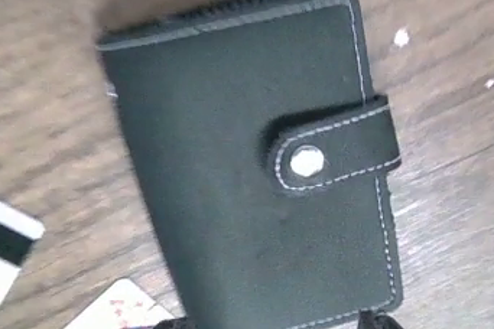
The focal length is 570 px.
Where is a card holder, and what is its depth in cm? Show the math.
Pixel: (257, 124)
Endpoints: (145, 201), (393, 129)
Size in pixels = sqrt((393 - 145)^2 + (201 - 129)^2) = 258 px
Real size ≈ 8.0 cm
Depth = focal length * real size / size in pixels = 570 * 8.0 / 258 = 17.7 cm
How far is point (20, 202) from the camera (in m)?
0.186
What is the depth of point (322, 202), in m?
0.174
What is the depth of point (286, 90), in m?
0.165
